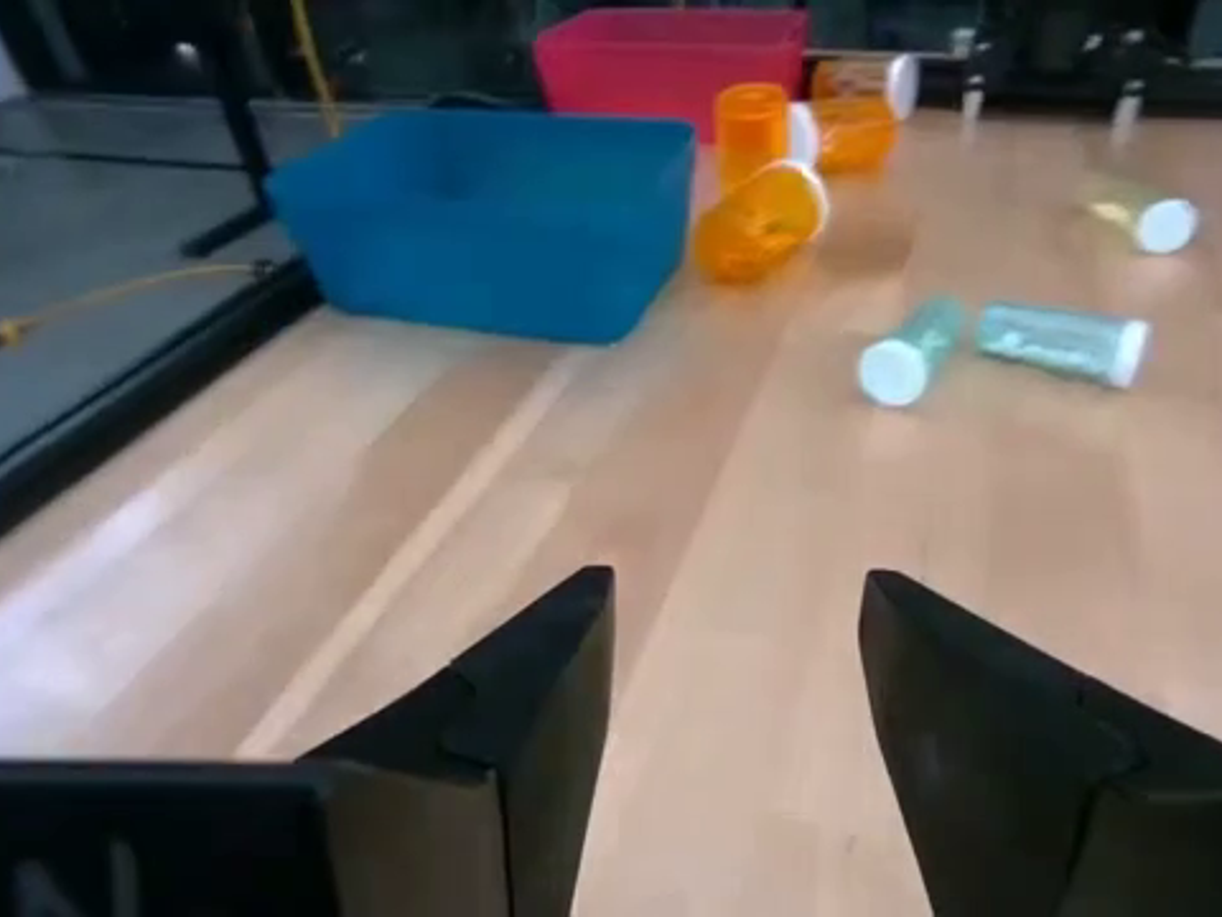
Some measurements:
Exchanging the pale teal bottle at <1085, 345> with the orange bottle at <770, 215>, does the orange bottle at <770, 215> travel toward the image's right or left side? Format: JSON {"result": "right"}
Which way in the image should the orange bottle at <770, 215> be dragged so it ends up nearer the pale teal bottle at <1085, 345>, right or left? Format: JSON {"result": "right"}
